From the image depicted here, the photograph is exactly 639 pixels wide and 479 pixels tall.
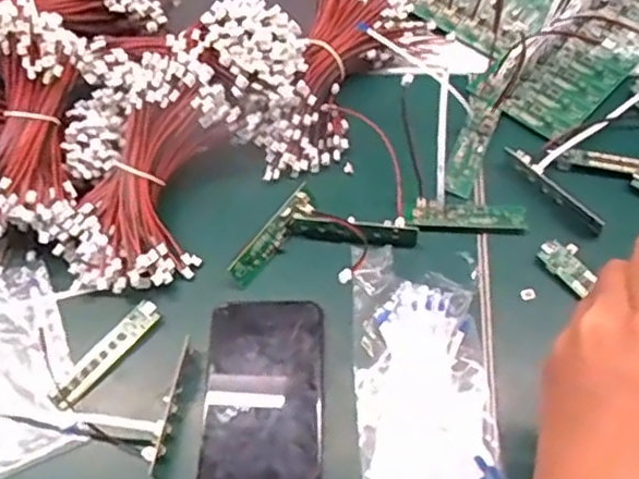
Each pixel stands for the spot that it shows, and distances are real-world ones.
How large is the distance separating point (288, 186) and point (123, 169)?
115 mm

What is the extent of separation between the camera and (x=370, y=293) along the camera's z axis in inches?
17.78

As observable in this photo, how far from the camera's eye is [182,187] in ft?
1.652

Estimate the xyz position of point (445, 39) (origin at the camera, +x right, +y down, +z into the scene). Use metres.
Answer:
(0.101, -0.161, 0.564)

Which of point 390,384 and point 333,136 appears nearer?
point 390,384

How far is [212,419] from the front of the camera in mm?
425

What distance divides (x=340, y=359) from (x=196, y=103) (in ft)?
0.643

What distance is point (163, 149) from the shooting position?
0.482 metres

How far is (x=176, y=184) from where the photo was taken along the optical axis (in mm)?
505

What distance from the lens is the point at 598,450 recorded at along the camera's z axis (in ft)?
0.825

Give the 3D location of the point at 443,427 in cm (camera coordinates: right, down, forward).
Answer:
(7.2, 11.0, 42.1)

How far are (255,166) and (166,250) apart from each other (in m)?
0.091

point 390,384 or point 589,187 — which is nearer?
point 390,384

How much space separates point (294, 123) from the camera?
50.3 cm

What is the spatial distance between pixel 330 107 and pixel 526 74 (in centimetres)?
15.3

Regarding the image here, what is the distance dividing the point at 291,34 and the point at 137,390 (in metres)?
0.268

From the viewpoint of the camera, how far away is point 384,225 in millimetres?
474

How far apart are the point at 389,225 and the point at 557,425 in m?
0.227

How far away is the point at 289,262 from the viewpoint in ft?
1.596

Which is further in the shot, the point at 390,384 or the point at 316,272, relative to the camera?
the point at 316,272

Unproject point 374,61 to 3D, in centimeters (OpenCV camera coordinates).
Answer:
(4.3, -13.9, 54.7)
